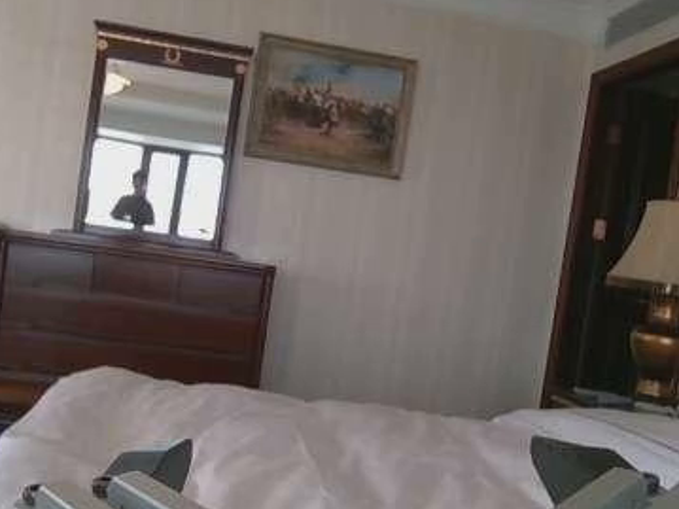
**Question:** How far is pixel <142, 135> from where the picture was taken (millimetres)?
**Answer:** 3575 millimetres

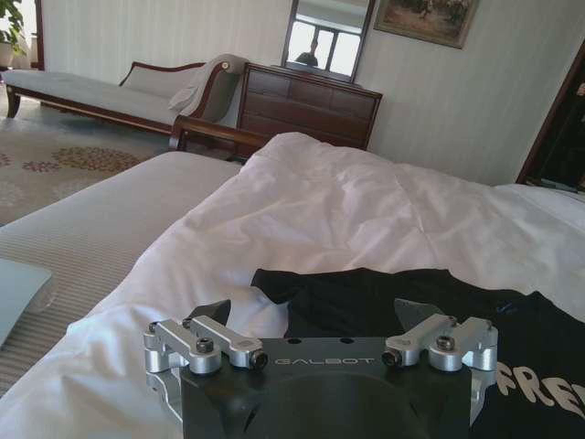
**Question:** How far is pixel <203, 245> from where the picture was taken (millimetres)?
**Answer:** 496 millimetres

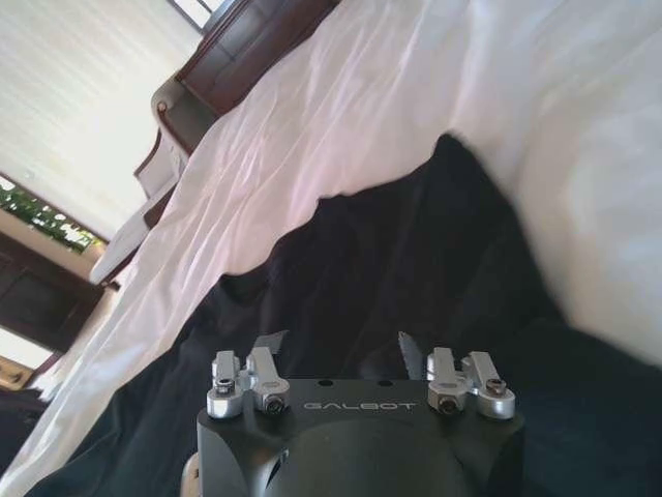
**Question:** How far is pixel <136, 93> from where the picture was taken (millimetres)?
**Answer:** 3346 millimetres

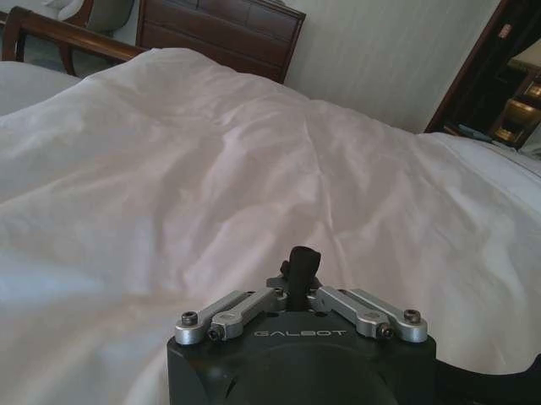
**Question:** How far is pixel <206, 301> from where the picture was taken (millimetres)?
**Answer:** 306 millimetres

